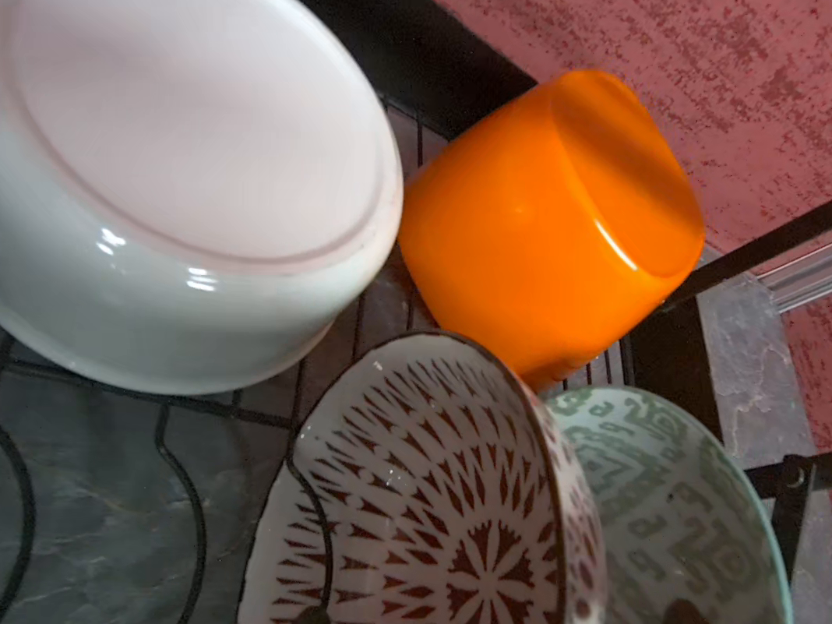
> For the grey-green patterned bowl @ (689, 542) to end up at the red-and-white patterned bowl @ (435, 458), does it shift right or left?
left
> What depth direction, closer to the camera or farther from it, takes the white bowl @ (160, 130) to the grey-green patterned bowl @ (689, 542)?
farther
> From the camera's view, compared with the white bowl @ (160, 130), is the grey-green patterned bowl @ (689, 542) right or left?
right
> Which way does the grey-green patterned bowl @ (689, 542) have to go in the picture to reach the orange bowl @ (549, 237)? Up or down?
up
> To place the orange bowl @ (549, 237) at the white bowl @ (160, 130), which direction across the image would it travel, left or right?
left
